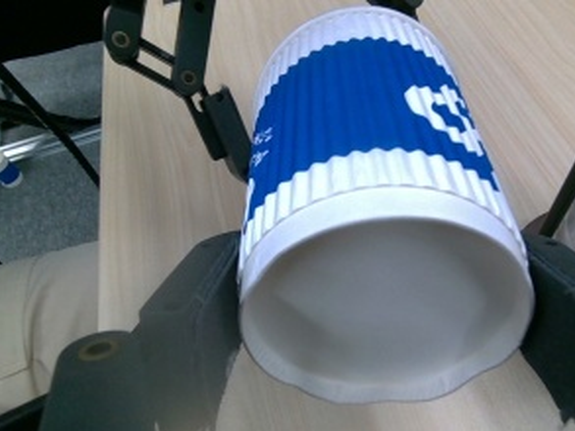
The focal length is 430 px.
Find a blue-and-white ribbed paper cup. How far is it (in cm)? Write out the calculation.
Pixel: (387, 296)
Endpoints: (248, 210), (503, 199)
Span in the image = sqrt((503 - 248)^2 + (210 - 199)^2) = 255 px
Actual span ≈ 4.7 cm
Distance from the camera = focal length * actual span / span in the image = 430 * 4.7 / 255 = 7.9 cm
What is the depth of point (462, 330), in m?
0.08
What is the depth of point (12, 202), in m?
1.17
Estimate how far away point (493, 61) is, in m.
0.33
